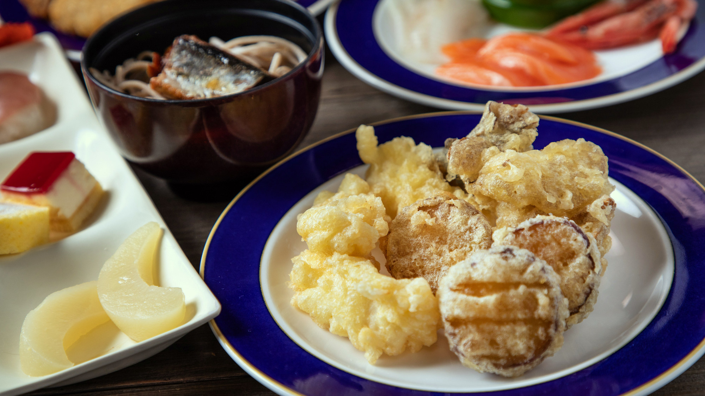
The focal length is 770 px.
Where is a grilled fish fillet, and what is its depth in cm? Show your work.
Position in the image: (203, 71)
Opposite edges: (153, 76), (272, 76)
Span in the image = 272 - 153 = 119 px
True span ~ 5.8 cm
Depth = focal length * true span / span in the image = 770 * 5.8 / 119 = 37.5 cm
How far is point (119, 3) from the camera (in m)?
0.54
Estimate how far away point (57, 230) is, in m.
0.38
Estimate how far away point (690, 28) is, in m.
0.47
